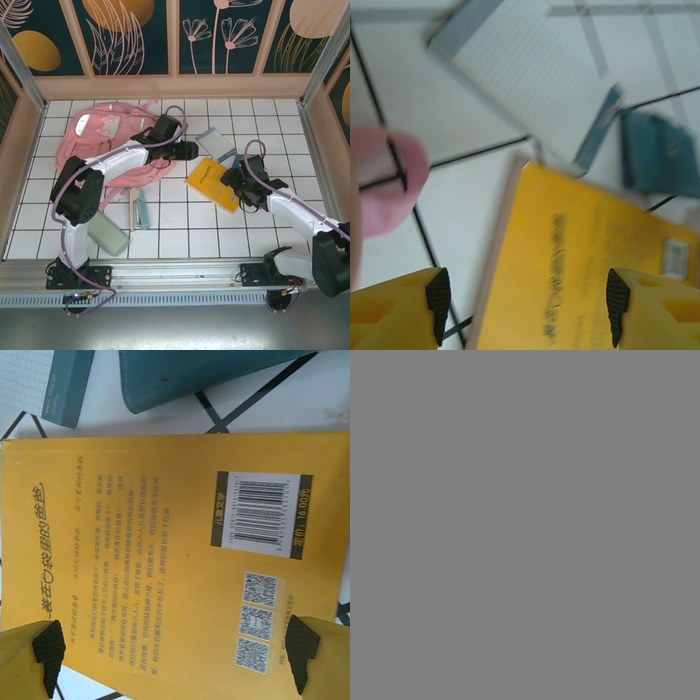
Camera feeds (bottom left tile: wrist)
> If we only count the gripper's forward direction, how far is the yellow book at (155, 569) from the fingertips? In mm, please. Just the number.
56
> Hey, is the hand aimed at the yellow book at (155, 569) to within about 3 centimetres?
yep
